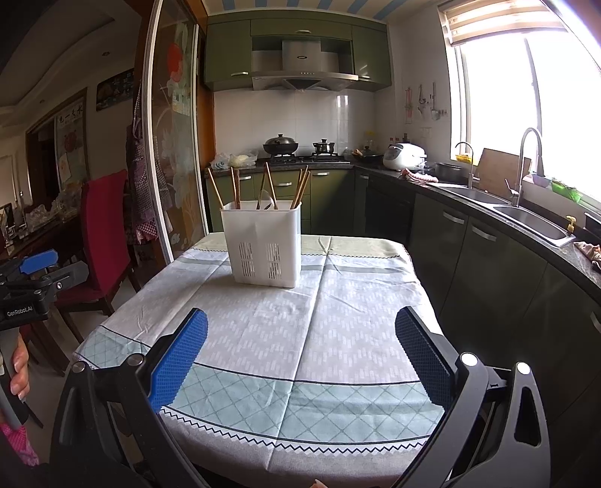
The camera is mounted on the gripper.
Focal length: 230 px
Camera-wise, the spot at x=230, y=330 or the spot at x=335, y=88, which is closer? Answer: the spot at x=230, y=330
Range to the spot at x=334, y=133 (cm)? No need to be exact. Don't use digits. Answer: two hundred twenty-five centimetres
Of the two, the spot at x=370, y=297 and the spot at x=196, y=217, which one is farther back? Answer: the spot at x=196, y=217
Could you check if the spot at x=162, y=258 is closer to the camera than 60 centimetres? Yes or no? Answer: no
